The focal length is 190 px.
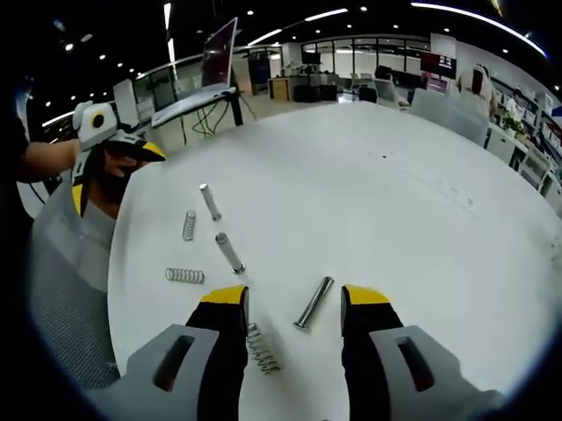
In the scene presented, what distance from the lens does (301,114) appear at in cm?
68.0

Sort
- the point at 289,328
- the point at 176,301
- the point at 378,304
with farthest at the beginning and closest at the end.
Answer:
1. the point at 176,301
2. the point at 289,328
3. the point at 378,304

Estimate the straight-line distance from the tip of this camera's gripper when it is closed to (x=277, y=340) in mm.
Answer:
60

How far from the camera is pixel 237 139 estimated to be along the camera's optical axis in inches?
20.43

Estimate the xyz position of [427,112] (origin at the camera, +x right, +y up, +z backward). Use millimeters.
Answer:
(721, 495, -671)

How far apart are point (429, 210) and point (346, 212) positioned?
14.4 centimetres

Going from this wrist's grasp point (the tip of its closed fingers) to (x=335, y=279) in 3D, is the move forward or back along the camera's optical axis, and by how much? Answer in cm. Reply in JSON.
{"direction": "forward", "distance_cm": 5.5}

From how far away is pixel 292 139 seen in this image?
468 mm

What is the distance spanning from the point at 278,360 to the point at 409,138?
2.043 feet

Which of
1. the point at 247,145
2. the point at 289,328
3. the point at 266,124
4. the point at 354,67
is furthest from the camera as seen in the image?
the point at 354,67

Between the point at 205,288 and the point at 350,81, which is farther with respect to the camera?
the point at 350,81

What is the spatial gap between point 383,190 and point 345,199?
0.07 m

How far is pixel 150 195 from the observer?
0.35m

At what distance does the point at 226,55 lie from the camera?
0.39 m

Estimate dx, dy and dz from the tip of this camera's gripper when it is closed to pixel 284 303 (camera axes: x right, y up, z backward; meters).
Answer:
(-0.007, -0.031, -0.040)

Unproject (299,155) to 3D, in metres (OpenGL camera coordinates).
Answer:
(0.024, 0.113, -0.393)

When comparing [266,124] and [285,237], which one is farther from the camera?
[266,124]

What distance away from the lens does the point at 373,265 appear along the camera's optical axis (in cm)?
18.5

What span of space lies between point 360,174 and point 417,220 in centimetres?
13.6

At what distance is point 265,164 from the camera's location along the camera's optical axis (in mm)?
378

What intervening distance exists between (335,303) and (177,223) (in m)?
0.26

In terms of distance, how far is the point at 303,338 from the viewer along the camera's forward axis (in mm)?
137

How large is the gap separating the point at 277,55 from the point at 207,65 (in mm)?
5580

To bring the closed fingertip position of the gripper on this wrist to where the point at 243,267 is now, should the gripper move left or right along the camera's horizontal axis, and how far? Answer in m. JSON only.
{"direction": "left", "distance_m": 0.053}

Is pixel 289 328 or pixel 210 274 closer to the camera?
pixel 289 328

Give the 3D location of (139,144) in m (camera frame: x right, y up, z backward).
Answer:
(-0.243, 0.105, -0.221)

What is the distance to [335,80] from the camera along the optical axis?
13.442 feet
